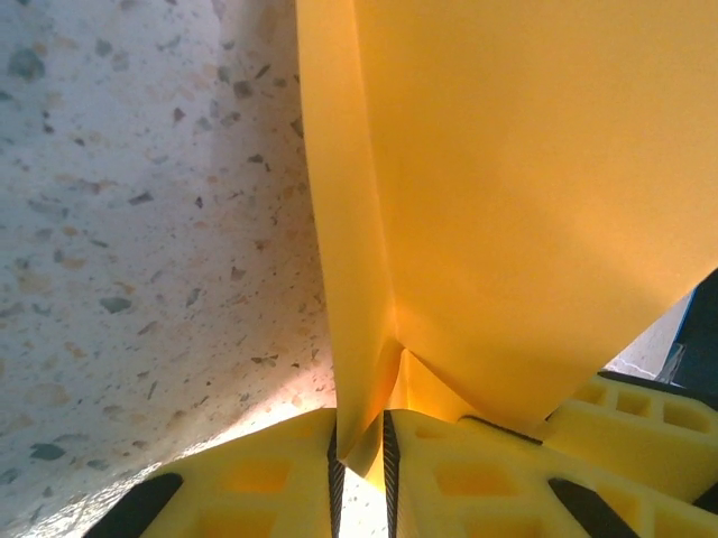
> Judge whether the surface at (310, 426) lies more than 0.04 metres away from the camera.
yes
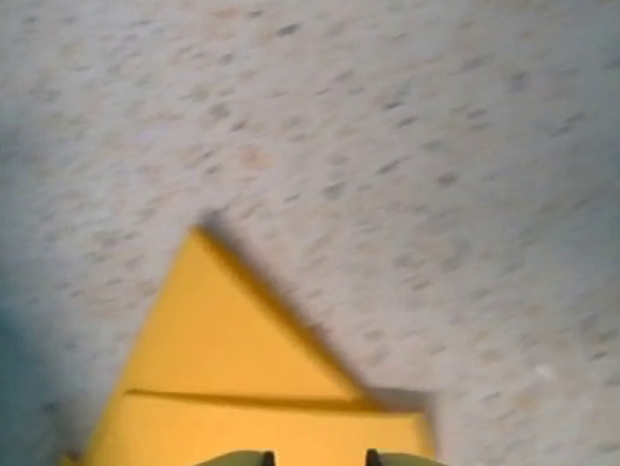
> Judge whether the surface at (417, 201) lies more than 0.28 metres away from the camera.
no
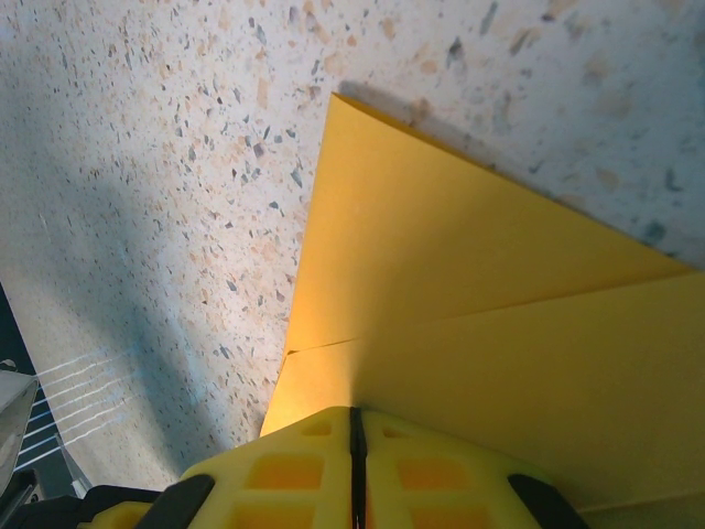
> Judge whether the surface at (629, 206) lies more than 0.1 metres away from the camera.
no
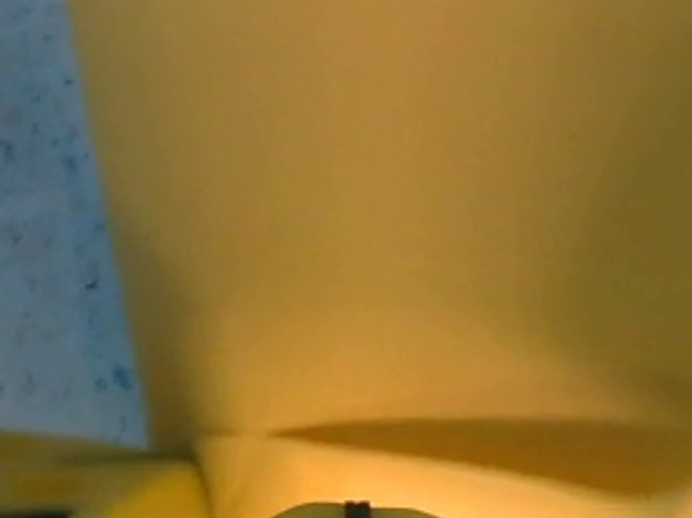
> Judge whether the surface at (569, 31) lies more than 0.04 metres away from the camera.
yes
